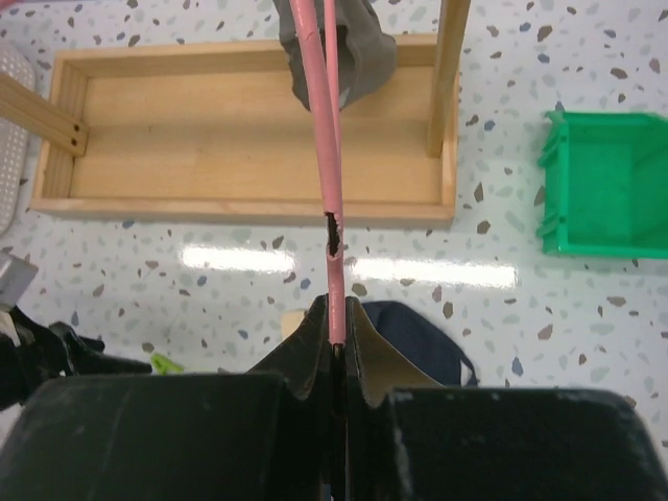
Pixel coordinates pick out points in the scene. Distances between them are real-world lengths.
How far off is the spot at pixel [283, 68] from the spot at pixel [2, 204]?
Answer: 0.453 m.
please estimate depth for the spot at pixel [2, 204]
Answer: 0.591 m.
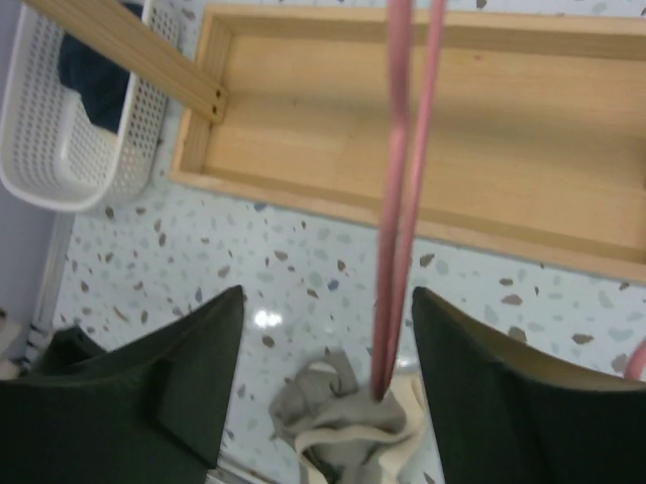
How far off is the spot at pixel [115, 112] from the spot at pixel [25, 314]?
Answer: 0.398 m.
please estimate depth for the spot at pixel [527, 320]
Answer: 0.429 m.
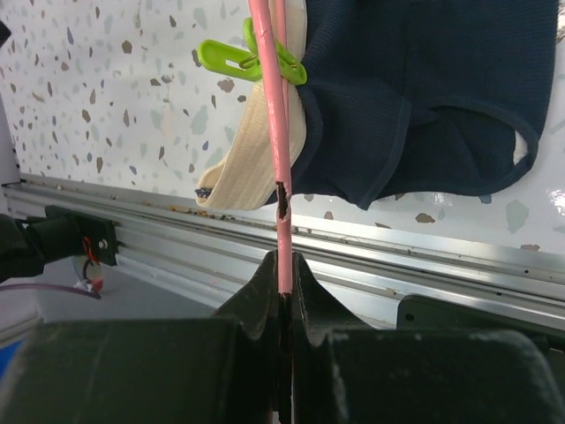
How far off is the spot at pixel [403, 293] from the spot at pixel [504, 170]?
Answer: 0.120 m.
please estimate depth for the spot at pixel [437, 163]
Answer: 0.230 m.
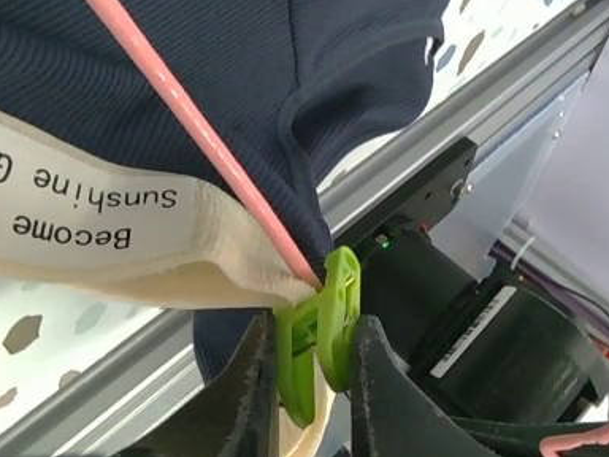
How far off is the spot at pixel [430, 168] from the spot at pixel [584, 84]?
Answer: 0.244 m.
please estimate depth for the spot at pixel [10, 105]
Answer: 0.142 m.
